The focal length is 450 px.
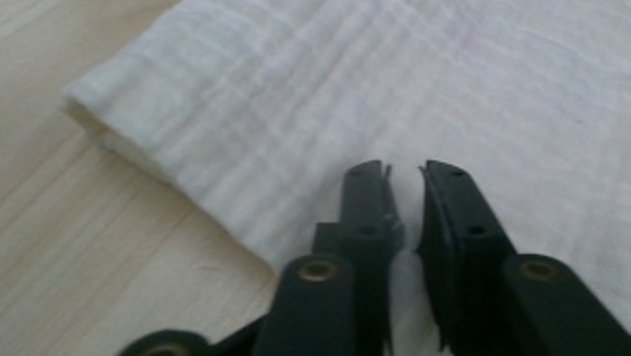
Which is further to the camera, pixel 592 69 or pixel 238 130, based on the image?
pixel 592 69

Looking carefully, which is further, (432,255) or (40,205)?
(40,205)

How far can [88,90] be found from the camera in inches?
3.94

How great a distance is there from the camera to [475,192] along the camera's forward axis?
0.08 m

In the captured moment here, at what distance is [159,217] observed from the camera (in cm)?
11.3

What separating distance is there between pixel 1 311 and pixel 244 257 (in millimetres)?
52

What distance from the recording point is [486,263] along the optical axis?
0.07 meters

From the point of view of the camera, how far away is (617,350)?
0.05m

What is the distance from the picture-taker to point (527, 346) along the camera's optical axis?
56 mm

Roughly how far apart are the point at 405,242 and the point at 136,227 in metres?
0.06

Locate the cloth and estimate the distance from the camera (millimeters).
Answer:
(461, 55), 126 millimeters

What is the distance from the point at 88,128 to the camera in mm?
122

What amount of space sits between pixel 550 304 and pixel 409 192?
44mm

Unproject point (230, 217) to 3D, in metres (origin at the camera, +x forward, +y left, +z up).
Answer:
(0.094, 0.017, -0.008)

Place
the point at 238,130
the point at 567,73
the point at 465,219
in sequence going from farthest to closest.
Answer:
1. the point at 567,73
2. the point at 238,130
3. the point at 465,219

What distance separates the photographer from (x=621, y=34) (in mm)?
144

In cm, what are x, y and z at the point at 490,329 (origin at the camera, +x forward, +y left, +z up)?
(7.2, -2.9, -2.5)
